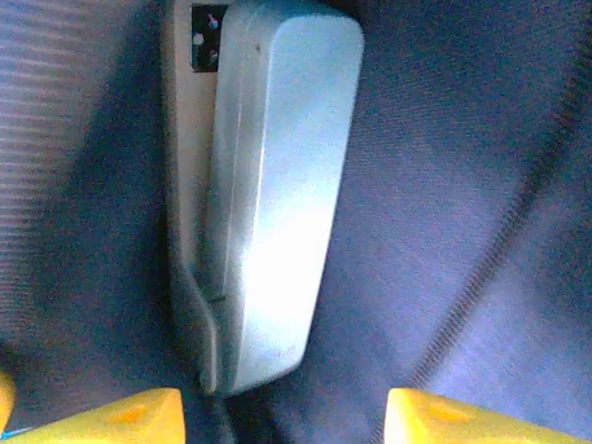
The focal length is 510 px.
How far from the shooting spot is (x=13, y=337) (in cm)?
9.7

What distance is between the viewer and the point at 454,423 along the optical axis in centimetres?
7.5

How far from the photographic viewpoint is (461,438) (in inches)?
2.79

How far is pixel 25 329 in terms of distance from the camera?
0.098 m

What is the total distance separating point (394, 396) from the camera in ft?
0.287
